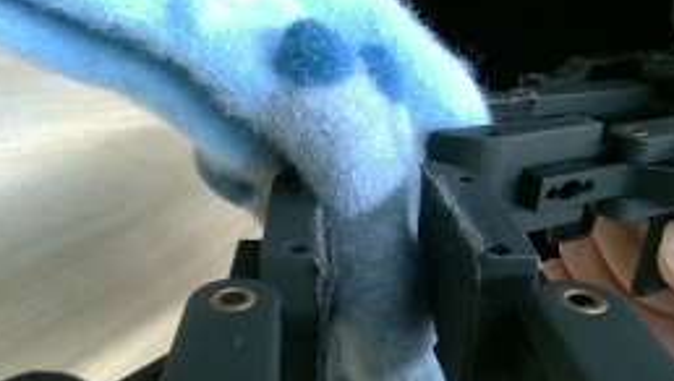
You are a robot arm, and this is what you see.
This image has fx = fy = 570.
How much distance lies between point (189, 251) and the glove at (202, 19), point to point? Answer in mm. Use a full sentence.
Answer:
Point (189, 251) and the glove at (202, 19) are 142 mm apart.
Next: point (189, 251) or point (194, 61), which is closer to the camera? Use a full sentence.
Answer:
Between point (194, 61) and point (189, 251), the nearer to the camera turns out to be point (194, 61).
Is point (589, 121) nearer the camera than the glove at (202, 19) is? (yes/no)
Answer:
no
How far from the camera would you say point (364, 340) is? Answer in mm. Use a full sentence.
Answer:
From the lens, point (364, 340) is about 88 mm away.
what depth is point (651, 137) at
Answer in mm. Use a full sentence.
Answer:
The distance between the lens and point (651, 137) is 122 mm.
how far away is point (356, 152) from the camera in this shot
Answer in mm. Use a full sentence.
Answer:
Measured from the camera, point (356, 152) is 92 mm away.
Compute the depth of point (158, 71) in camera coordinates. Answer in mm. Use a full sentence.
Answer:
Along the camera's viewing axis, point (158, 71) is 89 mm out.
